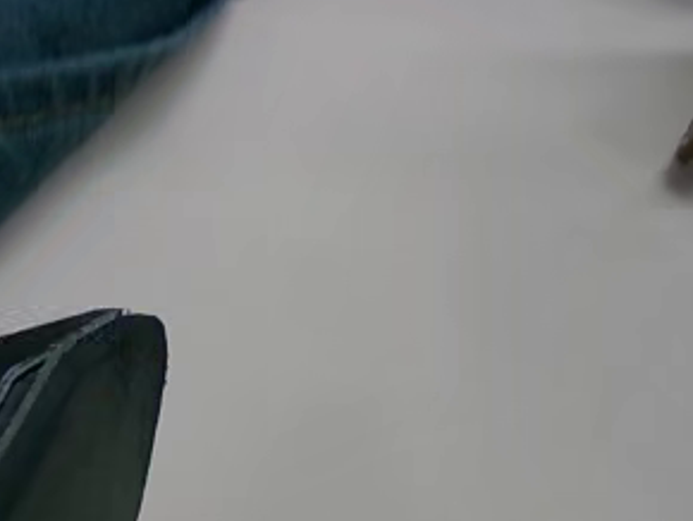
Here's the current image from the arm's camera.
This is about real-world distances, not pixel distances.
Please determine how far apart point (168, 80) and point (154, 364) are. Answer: ~16.3 centimetres
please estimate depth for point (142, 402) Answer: ~9.8 centimetres
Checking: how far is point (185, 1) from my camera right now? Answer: ~26.0 centimetres
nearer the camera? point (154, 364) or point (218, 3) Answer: point (154, 364)
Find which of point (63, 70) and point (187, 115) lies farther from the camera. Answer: point (187, 115)
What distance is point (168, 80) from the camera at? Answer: ~25.3 centimetres
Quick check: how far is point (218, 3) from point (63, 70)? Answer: ~7.3 centimetres
